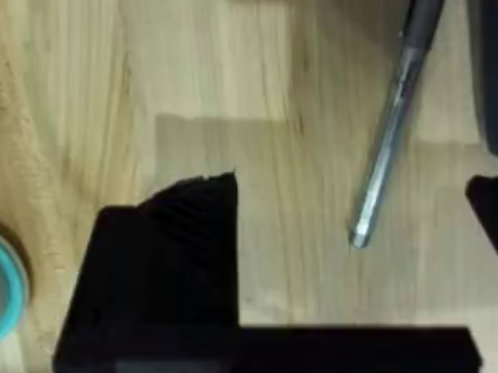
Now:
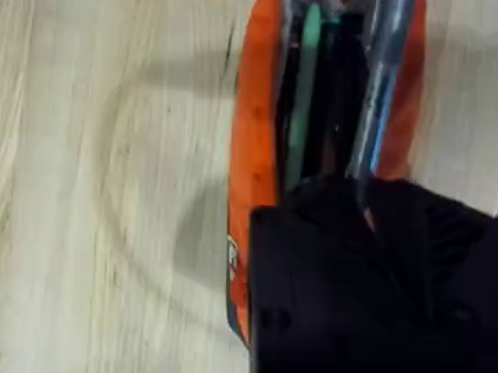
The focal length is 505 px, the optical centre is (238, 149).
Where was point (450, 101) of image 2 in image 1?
out of view
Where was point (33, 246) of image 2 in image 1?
[175, 107]
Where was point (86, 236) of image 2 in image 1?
[248, 77]
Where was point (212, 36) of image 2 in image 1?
out of view
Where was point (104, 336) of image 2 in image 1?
[300, 206]
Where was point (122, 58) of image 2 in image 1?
out of view
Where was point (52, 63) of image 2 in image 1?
out of view
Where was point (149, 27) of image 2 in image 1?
out of view
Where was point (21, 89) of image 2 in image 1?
out of view
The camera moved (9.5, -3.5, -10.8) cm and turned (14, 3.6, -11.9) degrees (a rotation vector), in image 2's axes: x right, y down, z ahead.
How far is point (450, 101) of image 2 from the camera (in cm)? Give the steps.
Same point in image 1: out of view, so can't triangulate
Depth by eye: about 32.0 cm
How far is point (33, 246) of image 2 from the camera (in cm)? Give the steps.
Same point in image 1: (175, 107)
Lens distortion: small
With the camera's turn undone = (175, 107) rotated by (-14, -3.6, 11.9) degrees = (139, 215)
Shift in x = 139 - 33 = 106 px
Pixels from centre = 139 - 238 = -99 px
Depth = (focal length * move right - pixels from centre * move ahead) / shift = (505 * 9.5 - (-99) * (-10.8)) / 106 = (4797.5 - 1069.2) / 106 = 3728.3 / 106 = 35.2 cm
